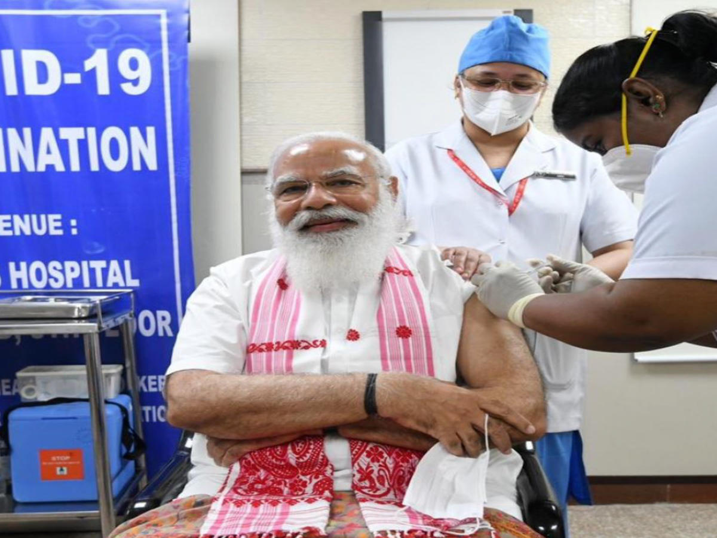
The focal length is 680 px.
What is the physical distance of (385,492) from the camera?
1482 mm

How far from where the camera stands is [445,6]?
9.51 feet

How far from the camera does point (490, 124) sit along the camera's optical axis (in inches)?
77.7

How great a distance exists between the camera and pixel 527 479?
149 centimetres

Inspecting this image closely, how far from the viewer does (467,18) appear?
113 inches

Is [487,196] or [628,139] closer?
[628,139]

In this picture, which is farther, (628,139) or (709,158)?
(628,139)

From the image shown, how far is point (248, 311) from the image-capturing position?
1.70 m

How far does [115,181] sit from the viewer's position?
2.60 m

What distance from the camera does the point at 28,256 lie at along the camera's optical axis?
2.61 metres

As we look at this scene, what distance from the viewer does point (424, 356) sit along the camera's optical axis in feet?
5.35

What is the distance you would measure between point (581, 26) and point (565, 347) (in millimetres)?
1671

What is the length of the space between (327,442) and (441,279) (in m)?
0.51

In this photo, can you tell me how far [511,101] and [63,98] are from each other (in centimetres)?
169

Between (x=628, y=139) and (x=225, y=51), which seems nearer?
(x=628, y=139)

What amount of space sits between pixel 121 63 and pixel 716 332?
7.26ft

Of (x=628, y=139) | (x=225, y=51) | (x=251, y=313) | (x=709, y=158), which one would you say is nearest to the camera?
(x=709, y=158)

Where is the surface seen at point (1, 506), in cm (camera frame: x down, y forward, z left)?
(87, 244, 130)

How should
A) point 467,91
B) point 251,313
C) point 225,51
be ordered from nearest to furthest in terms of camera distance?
point 251,313
point 467,91
point 225,51

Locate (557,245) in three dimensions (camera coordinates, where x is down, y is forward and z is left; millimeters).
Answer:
(-66, 1990, -575)

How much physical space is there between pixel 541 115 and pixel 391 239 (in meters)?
1.45

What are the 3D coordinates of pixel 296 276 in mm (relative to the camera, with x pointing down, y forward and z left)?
(19, 1716, 158)

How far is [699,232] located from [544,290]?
0.68 metres
